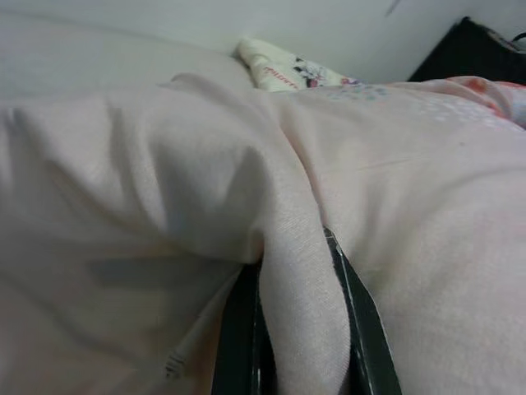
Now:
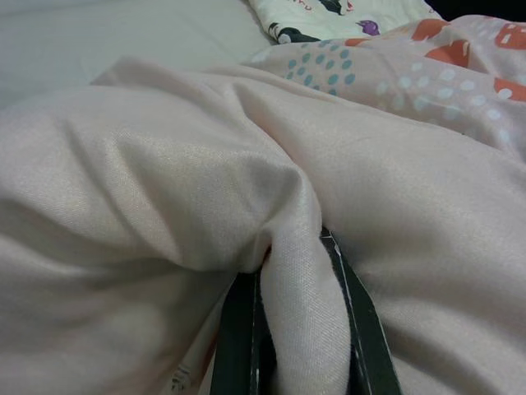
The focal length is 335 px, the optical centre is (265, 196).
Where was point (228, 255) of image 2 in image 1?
moved
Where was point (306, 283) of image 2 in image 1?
moved
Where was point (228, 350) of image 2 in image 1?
on the gripper
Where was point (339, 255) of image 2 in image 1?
on the gripper
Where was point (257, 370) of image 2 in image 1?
on the gripper
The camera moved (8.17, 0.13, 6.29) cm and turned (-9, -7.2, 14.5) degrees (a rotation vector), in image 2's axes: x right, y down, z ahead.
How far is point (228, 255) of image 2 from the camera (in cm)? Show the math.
Match in image 1: it moved, so can't triangulate
Estimated depth ~ 7.7 cm
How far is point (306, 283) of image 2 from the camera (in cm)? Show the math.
Match in image 1: it moved, so can't triangulate
Estimated depth ~ 6.4 cm
